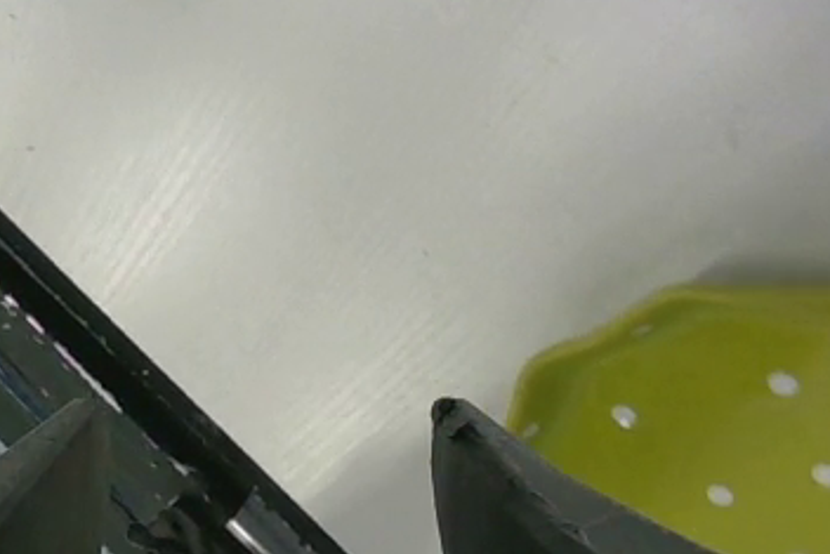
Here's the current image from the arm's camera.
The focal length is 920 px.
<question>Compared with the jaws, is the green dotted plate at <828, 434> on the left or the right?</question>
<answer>right</answer>
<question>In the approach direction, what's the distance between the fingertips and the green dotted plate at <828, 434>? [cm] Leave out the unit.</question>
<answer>5.1</answer>
